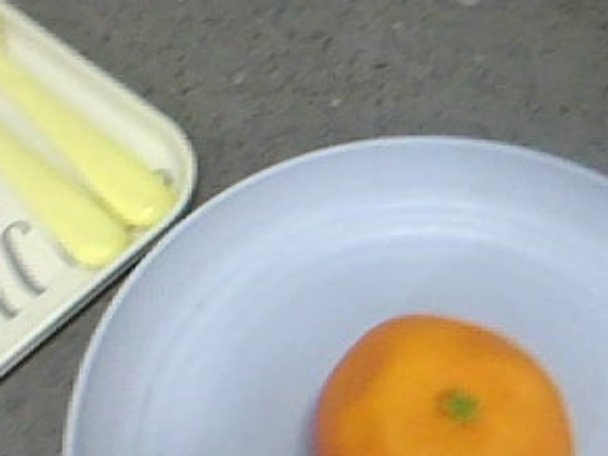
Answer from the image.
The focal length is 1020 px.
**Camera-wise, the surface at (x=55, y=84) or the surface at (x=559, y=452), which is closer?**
The surface at (x=559, y=452) is nearer the lens.

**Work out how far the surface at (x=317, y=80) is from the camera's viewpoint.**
Close to 41.2 cm.

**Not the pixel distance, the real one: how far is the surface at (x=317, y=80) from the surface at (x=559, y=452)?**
Best guess: 19.5 cm.

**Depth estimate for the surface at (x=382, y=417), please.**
About 26.7 cm from the camera.

